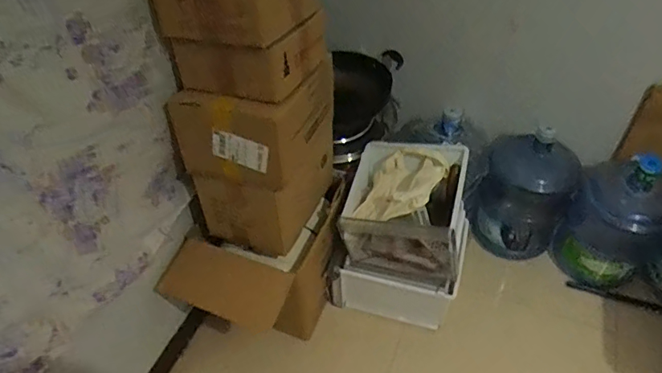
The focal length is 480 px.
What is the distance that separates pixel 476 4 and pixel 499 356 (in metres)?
1.092

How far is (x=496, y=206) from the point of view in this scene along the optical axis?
1426 mm

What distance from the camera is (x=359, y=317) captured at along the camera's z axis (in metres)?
1.398

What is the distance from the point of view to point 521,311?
1432 mm

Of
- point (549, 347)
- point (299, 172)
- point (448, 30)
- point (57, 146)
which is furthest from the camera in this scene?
point (448, 30)

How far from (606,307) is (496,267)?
0.310 meters

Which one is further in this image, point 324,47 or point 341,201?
point 341,201

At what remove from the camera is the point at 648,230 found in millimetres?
1256

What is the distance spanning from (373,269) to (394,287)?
82 millimetres

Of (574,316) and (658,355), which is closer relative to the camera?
(658,355)

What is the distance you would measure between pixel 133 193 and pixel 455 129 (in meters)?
0.854

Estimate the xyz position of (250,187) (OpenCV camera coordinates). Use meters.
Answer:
(-0.181, 0.003, 1.075)

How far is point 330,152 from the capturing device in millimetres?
1231

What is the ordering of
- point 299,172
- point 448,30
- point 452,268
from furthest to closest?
1. point 448,30
2. point 452,268
3. point 299,172

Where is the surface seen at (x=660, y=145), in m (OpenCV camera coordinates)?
(0.887, -0.111, 1.287)

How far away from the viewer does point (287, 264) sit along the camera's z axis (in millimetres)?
1189

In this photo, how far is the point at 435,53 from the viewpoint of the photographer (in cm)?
155.4

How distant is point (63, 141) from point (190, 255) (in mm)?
419

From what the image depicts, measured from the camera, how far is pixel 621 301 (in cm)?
135.4

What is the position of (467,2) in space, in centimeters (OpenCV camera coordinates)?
(43.8, -58.9, 153.0)

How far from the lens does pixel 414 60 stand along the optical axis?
1524mm

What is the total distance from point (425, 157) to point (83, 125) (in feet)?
2.691

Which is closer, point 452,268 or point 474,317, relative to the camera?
point 452,268
